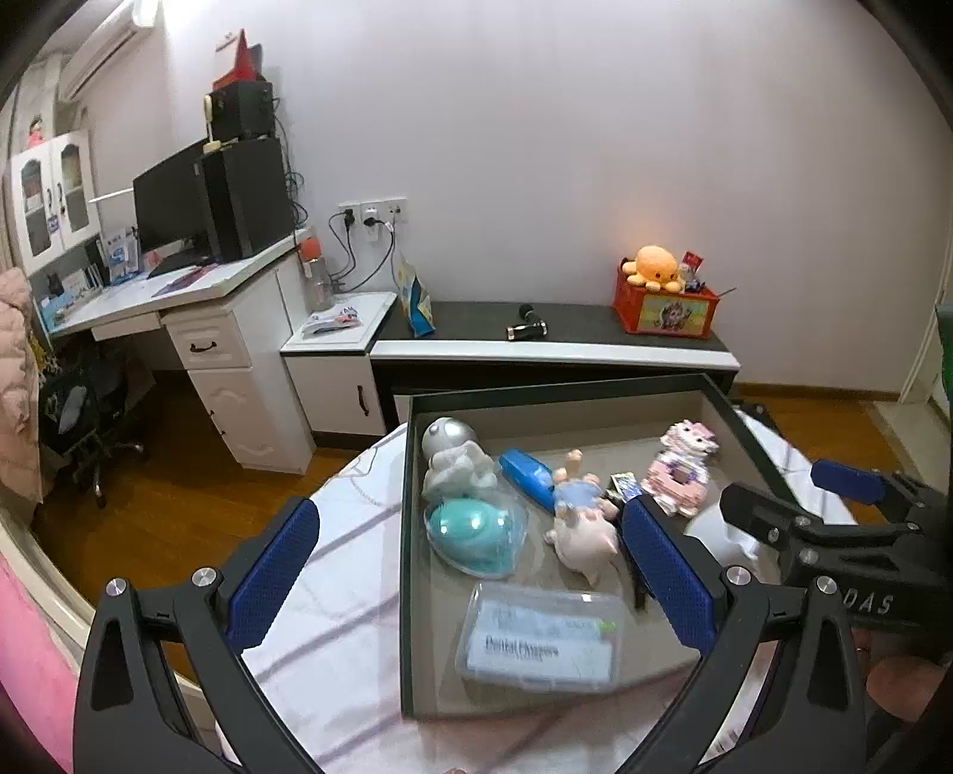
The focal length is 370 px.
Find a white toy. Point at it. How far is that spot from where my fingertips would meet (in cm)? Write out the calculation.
Where the fingertips would meet: at (466, 487), depth ≈ 13.1 cm
White toy: at (461, 468), depth ≈ 24.7 cm
Forward = object depth - fingertip depth = 24.7 - 13.1 = 11.6 cm
Right of the fingertips ≈ -0.4 cm
Down from the fingertips ≈ 1.8 cm
Total distance = √(forward² + right² + down²) = √(11.6² + (-0.4)² + 1.8²) = 11.7 cm
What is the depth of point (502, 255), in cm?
119.6
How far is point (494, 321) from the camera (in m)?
1.166
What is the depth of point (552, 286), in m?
1.250
